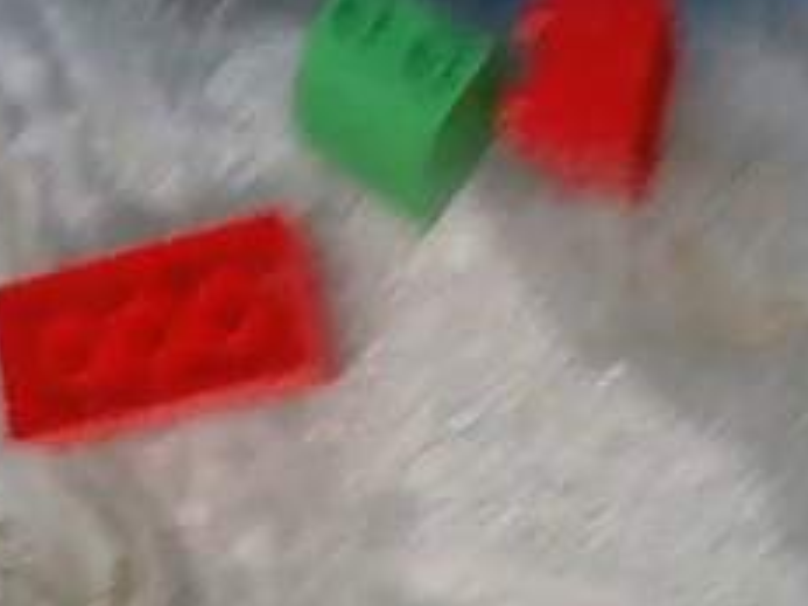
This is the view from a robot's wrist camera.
- Swinging the camera right or left: which one points it more away from the red lego at pixel (204, 320)? Answer in JSON.
- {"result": "right"}
- If the red lego at pixel (204, 320) were slid sideways to the farther side edge of the photo, which edge would it reach, right or left? Answer in JSON.
- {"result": "right"}
